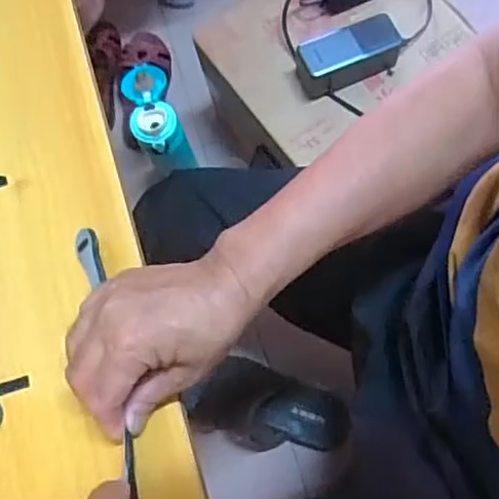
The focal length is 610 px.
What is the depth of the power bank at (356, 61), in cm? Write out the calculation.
Edge pixels: (297, 77), (401, 34)
Physical span ≈ 14.4 cm
Apparent span = √((401 − 297)² + (77 − 34)²) = 113 px
Depth = focal length × physical span ÷ apparent span = 610 × 14.4 ÷ 113 = 77.7 cm
